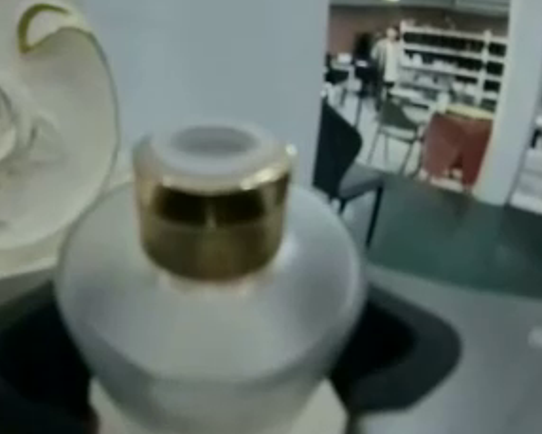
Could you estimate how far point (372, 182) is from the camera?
1.296 metres

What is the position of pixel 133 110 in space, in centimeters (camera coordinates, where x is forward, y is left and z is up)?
(21.8, 12.0, 8.9)

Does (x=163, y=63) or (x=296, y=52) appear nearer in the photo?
(x=163, y=63)

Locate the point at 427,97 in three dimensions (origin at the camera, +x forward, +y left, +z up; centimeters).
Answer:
(477.4, -293.2, 195.3)

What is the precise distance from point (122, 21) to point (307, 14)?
1.286 feet

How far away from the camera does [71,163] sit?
0.136m

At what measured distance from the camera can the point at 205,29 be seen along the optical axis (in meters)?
0.248

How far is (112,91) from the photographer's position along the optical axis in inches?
5.23

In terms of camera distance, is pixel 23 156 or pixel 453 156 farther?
pixel 453 156

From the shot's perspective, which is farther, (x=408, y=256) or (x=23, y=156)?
(x=408, y=256)

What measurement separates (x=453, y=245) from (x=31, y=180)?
84.62 inches

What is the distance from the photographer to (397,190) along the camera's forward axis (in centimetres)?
245.9

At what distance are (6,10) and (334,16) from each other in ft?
15.240

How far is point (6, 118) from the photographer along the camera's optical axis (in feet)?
0.279

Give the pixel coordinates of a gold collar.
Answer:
[213, 198]

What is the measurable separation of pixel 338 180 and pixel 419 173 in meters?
1.871

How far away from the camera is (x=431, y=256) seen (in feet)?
5.752

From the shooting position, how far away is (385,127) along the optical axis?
2877 mm
